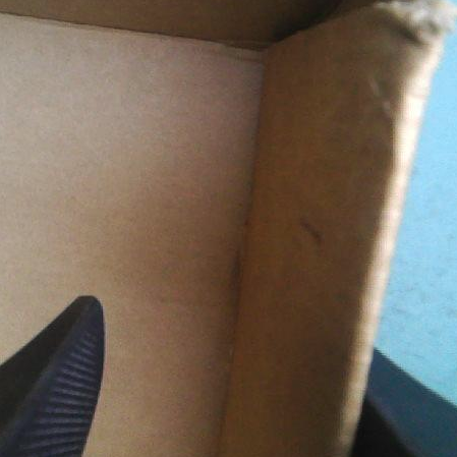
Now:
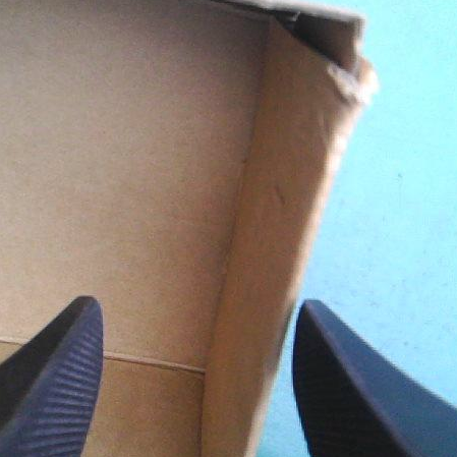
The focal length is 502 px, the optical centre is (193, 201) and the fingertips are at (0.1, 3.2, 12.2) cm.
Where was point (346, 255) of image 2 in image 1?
[415, 247]
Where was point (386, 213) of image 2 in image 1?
out of view
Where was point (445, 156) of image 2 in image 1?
out of view
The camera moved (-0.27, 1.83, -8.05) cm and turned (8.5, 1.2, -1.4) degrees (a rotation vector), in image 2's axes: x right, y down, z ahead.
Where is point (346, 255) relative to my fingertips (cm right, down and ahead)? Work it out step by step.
Match in image 1: (415, 247)
Lens distortion: small
With the camera's turn undone = (415, 247) rotated by (-8.5, -1.2, 1.4) degrees = (406, 328)
Parallax in y = 328 − 255 = 73 px
Pixels from centre = 328 − 201 = 127 px
Depth = (focal length × move down − pixels from centre × move ahead) / parallax = (502 × 1.83 − 127 × (-8.05)) / 73 = (918.66 − (-1022.35)) / 73 = 1941.01 / 73 = 26.6 cm
Right of the camera = (x − centre x) × depth / focal length = (346 − 193) × 26.6 / 502 = 8.1 cm
Down from the camera = (y − centre y) × depth / focal length = (255 − 201) × 26.6 / 502 = 2.9 cm
Offset = (right, down, depth) − fingertips = (8.1, 2.9, 26.6) − (0.1, 3.2, 12.2) = (8.0, -0.3, 14.4) cm
Between the fingers? no
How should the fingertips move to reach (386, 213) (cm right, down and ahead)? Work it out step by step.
Match in image 1: out of view, so can't triangulate
Depth ≈ 26.9 cm
Right of the camera = (x − centre x) × depth / focal length = (386 − 193) × 26.9 / 502 = 10.3 cm
Down from the camera = (y − centre y) × depth / focal length = (213 − 201) × 26.9 / 502 = 0.6 cm
Offset = (right, down, depth) − fingertips = (10.3, 0.6, 26.9) − (0.1, 3.2, 12.2) = (10.2, -2.6, 14.7) cm
Between the fingers? no
